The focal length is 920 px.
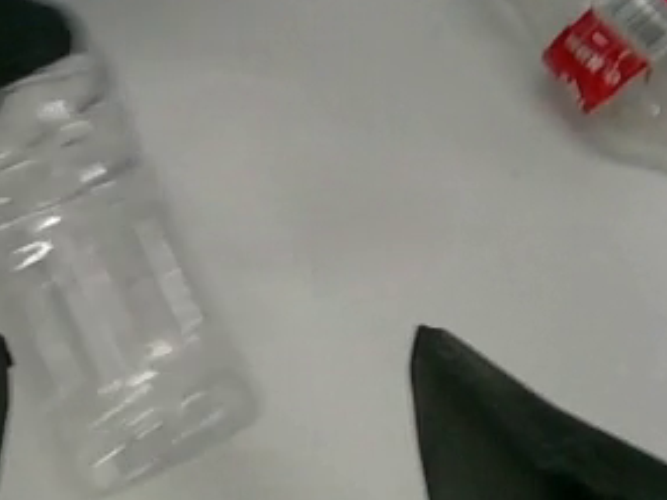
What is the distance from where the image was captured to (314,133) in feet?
1.46

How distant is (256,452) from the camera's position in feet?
1.43

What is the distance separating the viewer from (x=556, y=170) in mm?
396

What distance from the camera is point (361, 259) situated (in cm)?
42.8

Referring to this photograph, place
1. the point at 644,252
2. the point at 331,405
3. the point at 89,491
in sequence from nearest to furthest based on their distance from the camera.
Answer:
the point at 644,252 → the point at 331,405 → the point at 89,491

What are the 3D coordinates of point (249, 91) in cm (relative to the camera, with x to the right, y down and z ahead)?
(-4.3, -8.0, 46.2)

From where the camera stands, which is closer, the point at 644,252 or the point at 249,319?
the point at 644,252

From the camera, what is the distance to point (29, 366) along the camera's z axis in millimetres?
489

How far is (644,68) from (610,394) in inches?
5.10

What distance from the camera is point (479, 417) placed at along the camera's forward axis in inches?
4.25

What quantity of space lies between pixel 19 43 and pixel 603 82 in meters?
0.22

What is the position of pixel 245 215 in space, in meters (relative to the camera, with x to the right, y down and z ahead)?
(-0.044, -0.017, 0.453)

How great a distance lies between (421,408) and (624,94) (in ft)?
0.84

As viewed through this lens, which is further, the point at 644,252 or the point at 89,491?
the point at 89,491

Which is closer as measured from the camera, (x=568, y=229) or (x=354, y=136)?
(x=568, y=229)

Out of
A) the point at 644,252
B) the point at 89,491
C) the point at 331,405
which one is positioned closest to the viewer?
the point at 644,252

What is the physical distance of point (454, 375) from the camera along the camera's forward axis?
0.404ft

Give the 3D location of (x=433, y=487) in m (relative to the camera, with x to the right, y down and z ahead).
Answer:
(0.014, 0.034, 0.135)

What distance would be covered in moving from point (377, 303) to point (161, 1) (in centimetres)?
20.7

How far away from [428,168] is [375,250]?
0.04 metres

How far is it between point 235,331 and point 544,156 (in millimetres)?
165

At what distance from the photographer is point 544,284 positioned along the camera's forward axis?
397 millimetres

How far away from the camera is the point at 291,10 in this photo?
1.512ft
